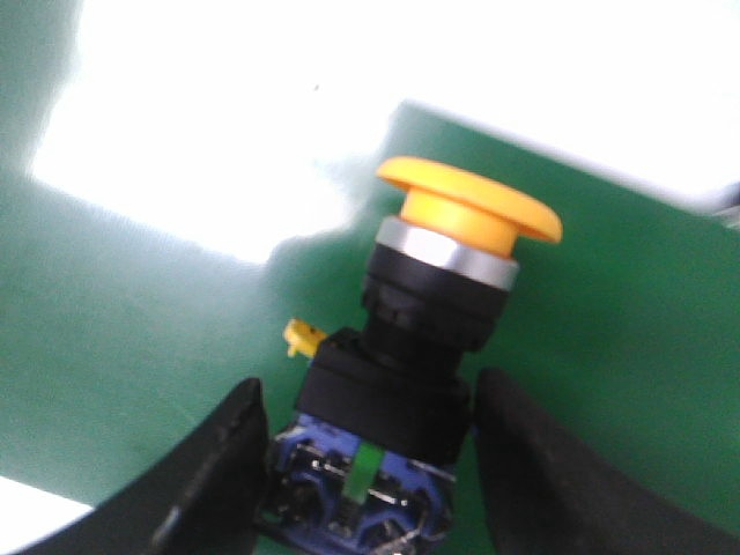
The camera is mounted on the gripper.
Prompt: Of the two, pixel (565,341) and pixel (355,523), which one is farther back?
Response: Pixel (565,341)

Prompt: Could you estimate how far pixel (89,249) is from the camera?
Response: 178 mm

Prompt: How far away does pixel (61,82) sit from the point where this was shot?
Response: 176 mm

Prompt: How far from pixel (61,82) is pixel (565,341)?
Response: 180 mm

